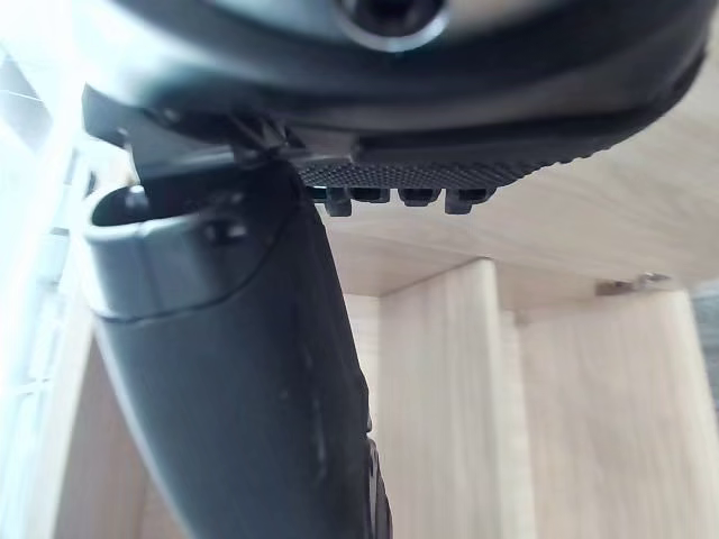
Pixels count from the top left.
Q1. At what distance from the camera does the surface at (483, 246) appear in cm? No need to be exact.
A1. 34

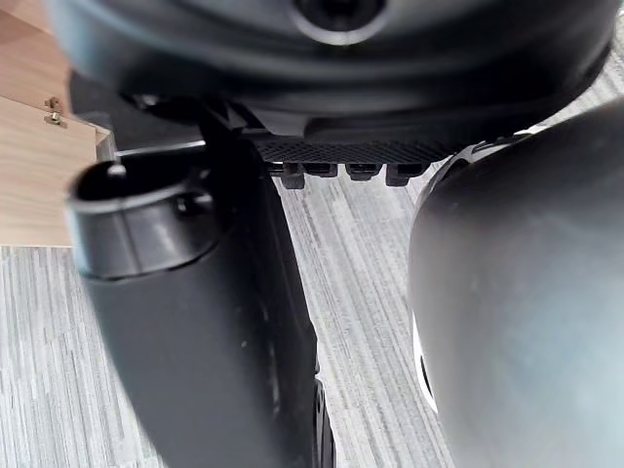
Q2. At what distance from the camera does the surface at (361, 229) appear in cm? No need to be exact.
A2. 63

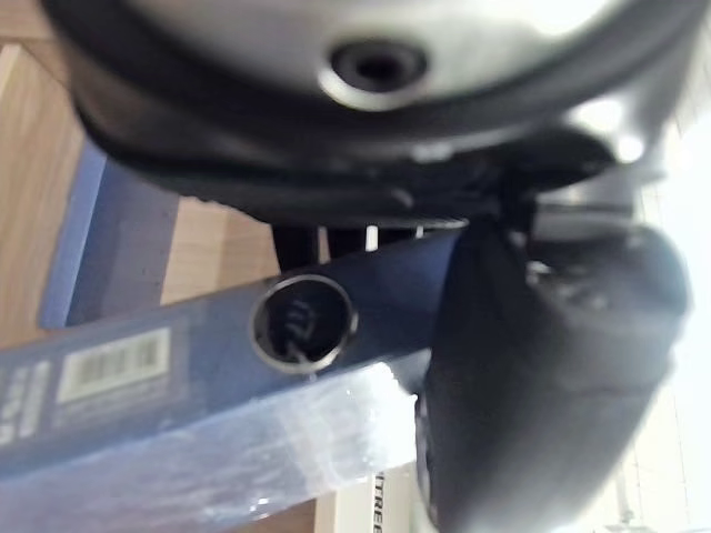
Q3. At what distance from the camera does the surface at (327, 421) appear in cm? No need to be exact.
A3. 8

